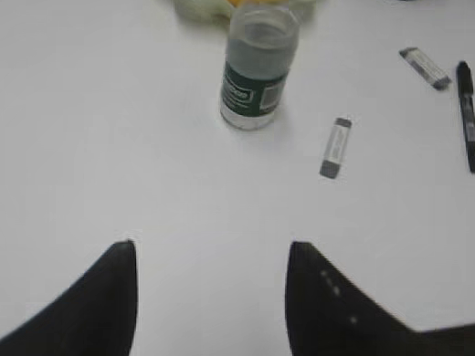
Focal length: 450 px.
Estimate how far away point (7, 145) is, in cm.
41.9
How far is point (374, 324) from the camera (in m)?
0.079
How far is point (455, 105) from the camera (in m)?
0.466
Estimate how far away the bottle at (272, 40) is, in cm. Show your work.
Physical size ≈ 5.4 cm
Edge pixels: (228, 35), (297, 44)
Size in pixels = √((297 − 228)² + (44 − 35)²) = 70 px
Distance = focal length × physical size / size in pixels = 450 × 5.4 / 70 = 34.7 cm
